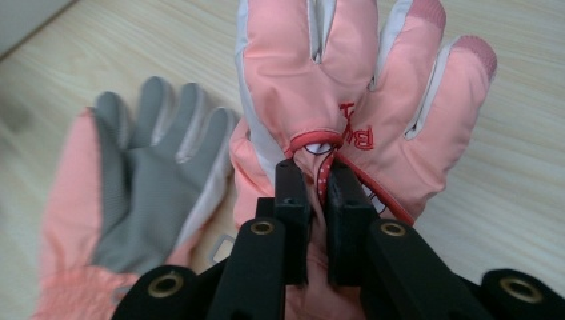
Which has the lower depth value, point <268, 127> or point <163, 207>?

point <268, 127>

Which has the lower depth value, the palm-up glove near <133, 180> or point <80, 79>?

the palm-up glove near <133, 180>

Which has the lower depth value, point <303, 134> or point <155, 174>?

point <303, 134>

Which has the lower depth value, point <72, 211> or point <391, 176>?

point <391, 176>

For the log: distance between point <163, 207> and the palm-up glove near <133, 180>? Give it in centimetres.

2.9 cm

